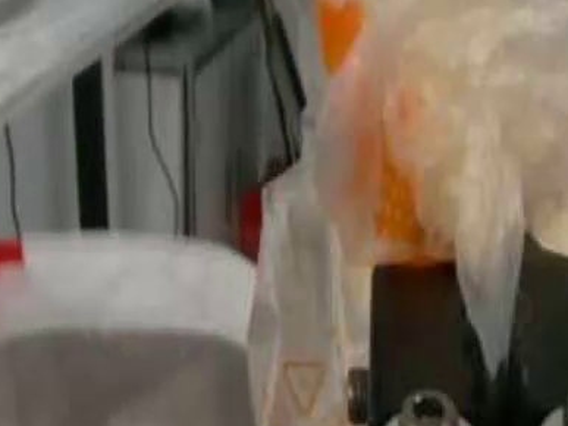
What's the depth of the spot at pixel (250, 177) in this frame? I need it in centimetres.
281 cm

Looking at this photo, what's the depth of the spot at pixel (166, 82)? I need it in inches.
71 in

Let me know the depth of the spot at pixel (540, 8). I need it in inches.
5 in

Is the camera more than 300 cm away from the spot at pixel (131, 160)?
no

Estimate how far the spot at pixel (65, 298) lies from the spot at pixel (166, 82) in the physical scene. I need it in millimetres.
1545 mm

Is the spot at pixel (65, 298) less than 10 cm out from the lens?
no

